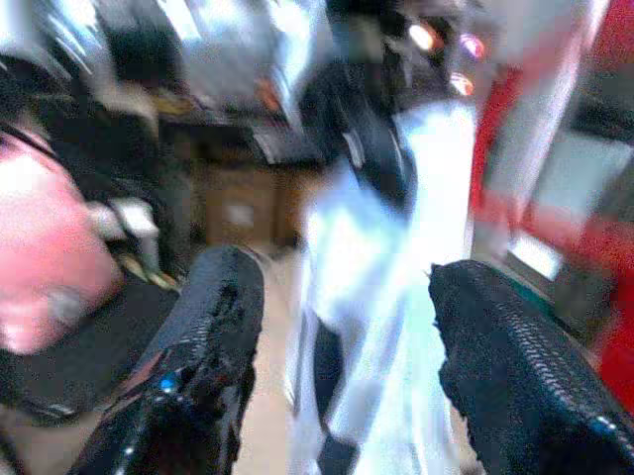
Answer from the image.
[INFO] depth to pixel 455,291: 9.1 cm
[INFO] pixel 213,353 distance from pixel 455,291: 5.6 cm
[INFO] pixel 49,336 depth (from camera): 86.5 cm
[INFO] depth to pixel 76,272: 87.2 cm
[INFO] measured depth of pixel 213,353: 6.4 cm
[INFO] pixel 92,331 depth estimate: 89.6 cm
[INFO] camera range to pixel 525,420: 6.2 cm
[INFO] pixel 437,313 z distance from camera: 9.9 cm
